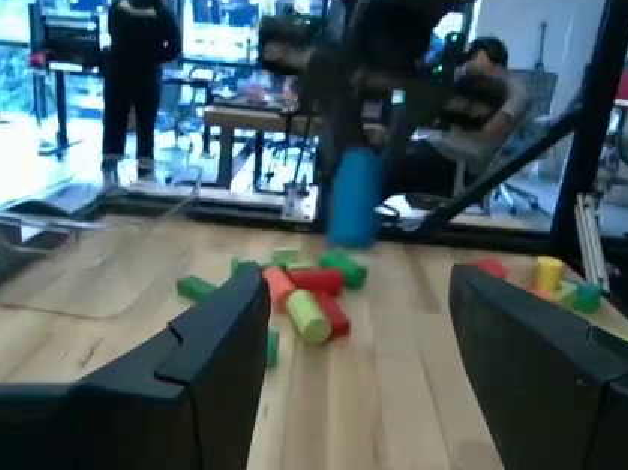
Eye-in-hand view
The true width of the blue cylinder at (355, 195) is 3 cm.
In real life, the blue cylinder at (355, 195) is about 7 cm long.
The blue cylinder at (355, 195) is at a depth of 31 cm.
